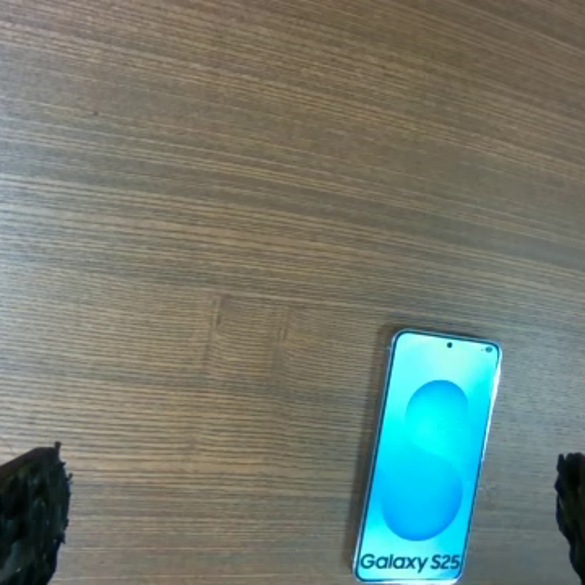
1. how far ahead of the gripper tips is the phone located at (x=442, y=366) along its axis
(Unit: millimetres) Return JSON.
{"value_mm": 183}
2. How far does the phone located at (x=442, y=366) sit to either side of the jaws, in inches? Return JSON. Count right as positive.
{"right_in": 2.7}
